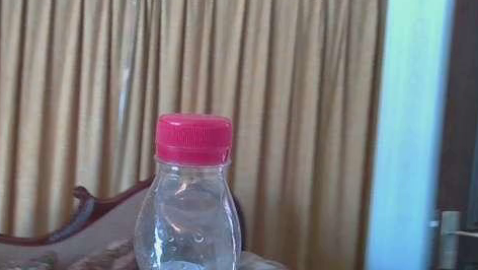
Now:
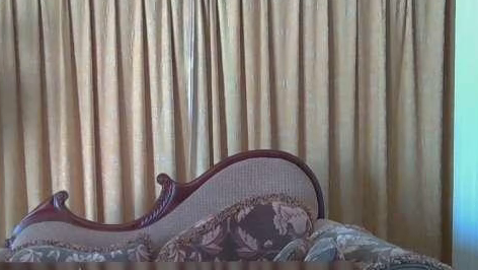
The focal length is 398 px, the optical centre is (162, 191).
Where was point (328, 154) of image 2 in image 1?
[256, 184]
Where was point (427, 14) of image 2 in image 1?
[358, 60]
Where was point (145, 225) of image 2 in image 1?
[54, 242]
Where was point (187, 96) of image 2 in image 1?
[119, 107]
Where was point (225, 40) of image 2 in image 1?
[165, 54]
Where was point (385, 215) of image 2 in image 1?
[305, 251]
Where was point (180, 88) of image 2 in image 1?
[113, 97]
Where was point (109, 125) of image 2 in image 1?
[31, 126]
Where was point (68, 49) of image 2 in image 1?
out of view
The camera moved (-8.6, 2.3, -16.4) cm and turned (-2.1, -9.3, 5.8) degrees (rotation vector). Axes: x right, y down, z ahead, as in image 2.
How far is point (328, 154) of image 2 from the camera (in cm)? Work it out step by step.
Match in image 1: (256, 184)
Lens distortion: small
Corrected for the turn = (256, 184) rotated by (2.1, 9.3, -5.8) degrees = (326, 155)
Parallax in x = 326 - 328 = -2 px, too small to triangulate
Estimated depth ≈ 253.1 cm
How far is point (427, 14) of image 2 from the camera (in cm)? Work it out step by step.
Match in image 1: (358, 60)
Lens distortion: small
Corrected for the turn = (358, 60) rotated by (2.1, 9.3, -5.8) degrees = (432, 5)
Parallax in y = 5 - 14 = -9 px, too small to triangulate
Estimated depth ≈ 242.6 cm
